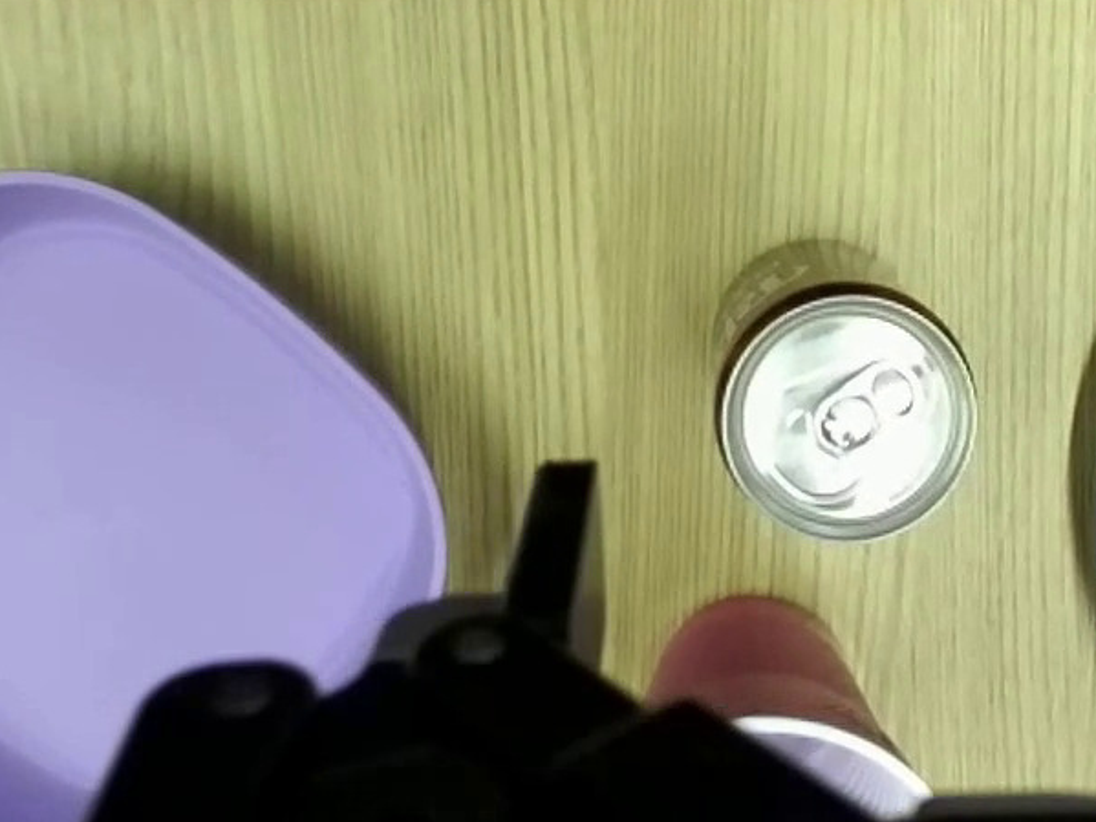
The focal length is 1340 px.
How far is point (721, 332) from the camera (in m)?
0.33
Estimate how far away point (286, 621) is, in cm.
40.0
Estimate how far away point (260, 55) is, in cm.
37.1
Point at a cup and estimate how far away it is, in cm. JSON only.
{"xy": [751, 661], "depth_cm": 32.6}
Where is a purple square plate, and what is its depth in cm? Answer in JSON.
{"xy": [68, 487], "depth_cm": 39.2}
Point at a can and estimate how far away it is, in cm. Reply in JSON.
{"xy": [849, 387], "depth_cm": 27.8}
